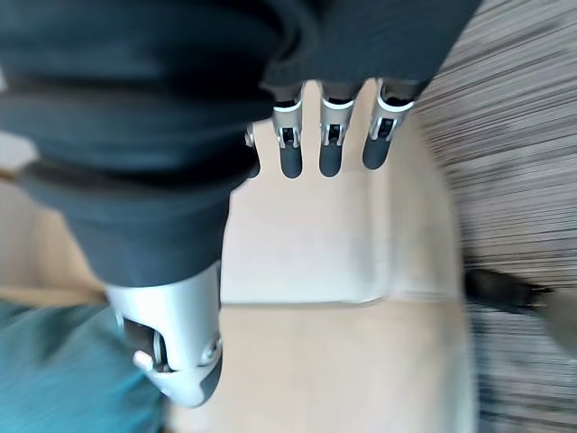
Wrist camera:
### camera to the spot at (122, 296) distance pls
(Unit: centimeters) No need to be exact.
Approx. 7 centimeters

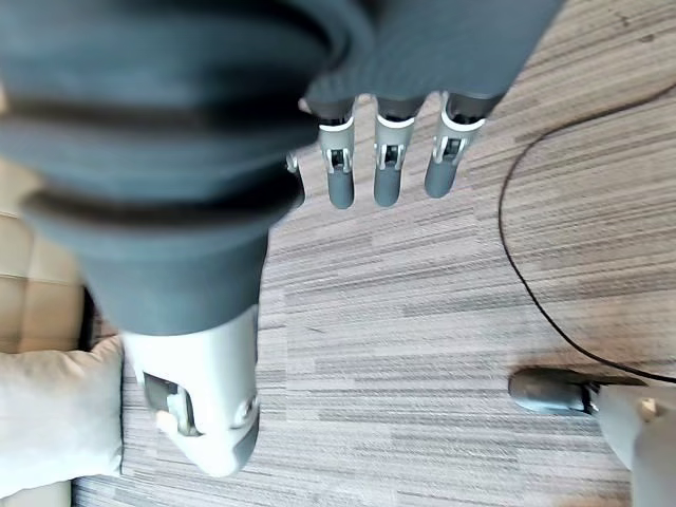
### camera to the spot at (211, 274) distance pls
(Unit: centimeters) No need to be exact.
Approx. 6 centimeters

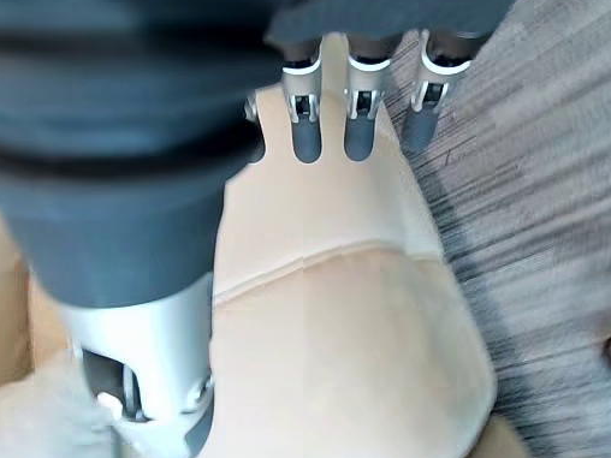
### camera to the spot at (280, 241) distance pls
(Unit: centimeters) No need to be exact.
Approx. 32 centimeters

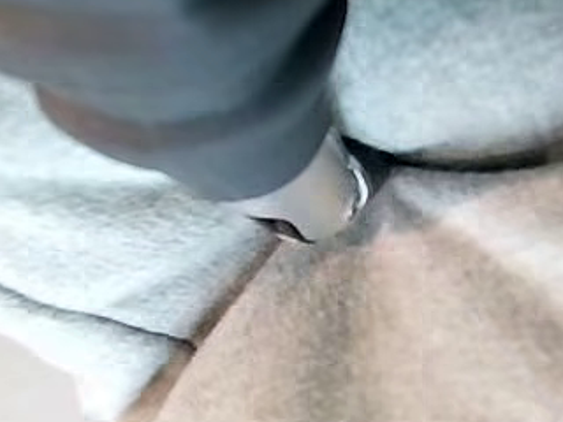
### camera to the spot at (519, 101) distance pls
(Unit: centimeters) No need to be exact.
Approx. 8 centimeters

